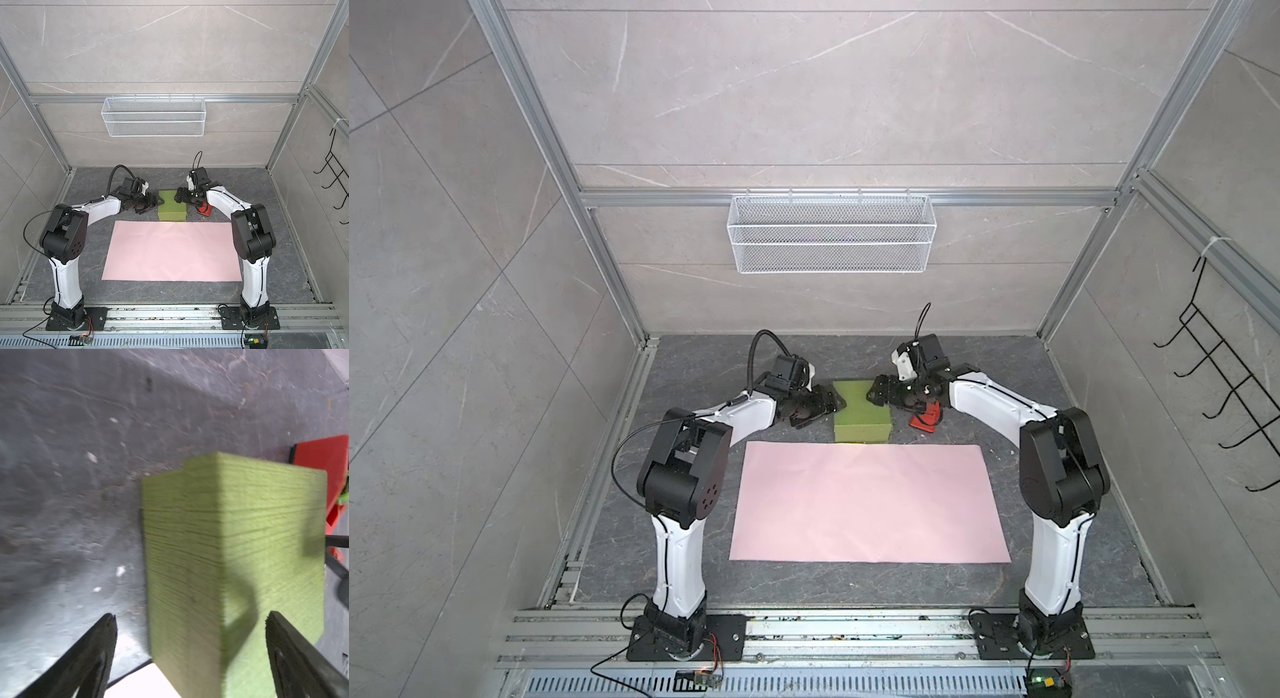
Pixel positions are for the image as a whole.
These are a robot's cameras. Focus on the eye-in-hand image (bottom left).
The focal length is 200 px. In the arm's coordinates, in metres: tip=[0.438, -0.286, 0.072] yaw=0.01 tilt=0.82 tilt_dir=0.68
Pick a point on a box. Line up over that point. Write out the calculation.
Box: pixel (233, 545)
Where the gripper would land: (189, 627)
Error right in the picture ~ 0.009 m
Error up in the picture ~ 0.038 m
Picture right, in the arm's axes = (cos(yaw), sin(yaw)) = (cos(0.01), sin(0.01)) = (1.000, 0.010)
Picture up, in the arm's axes = (-sin(yaw), cos(yaw)) = (-0.010, 1.000)
Move = error right * picture right + error up * picture up = 0.009 * (1.000, 0.010) + 0.038 * (-0.010, 1.000) = (0.009, 0.038) m
Target = tip + move = (0.438, -0.286) + (0.009, 0.038) = (0.447, -0.248) m
Distance to move = sqrt(0.009**2 + 0.038**2) = 0.039 m
Lined up before the move (within 0.02 m)? 0.039 >= 0.02, so no
